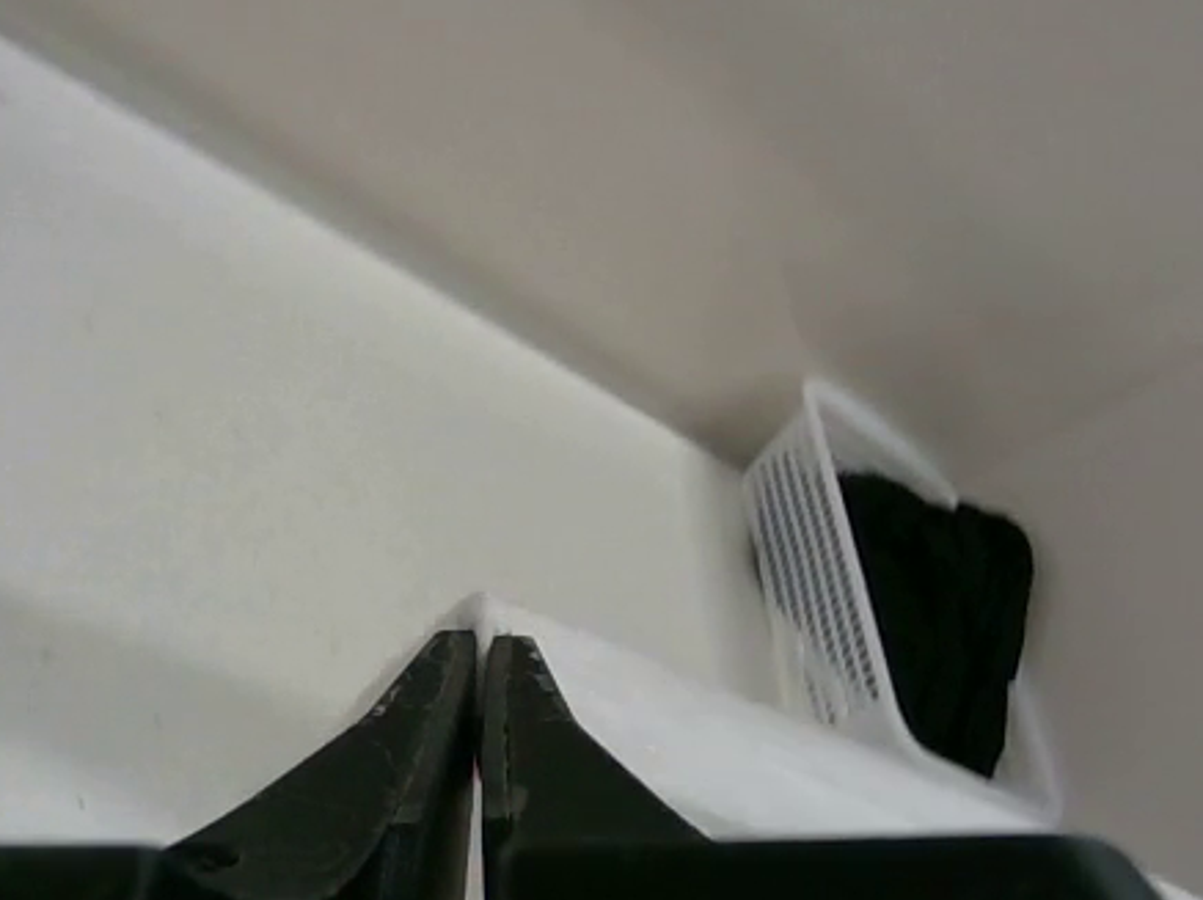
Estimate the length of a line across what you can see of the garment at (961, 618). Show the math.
True size ≈ 23.0 cm
Opposite edges: (932, 503), (998, 759)
Apparent size = √((998 - 932)² + (759 - 503)²) = 264 px
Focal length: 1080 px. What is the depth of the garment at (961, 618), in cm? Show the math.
Distance from the camera = focal length · true size / apparent size = 1080 · 23.0 / 264 = 94.1 cm
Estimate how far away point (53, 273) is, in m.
0.54
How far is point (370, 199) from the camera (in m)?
0.74
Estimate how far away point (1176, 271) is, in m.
0.82
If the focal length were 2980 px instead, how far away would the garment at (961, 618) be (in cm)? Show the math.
Distance from the camera = focal length · true size / apparent size = 2980 · 23.0 / 264 = 259.6 cm
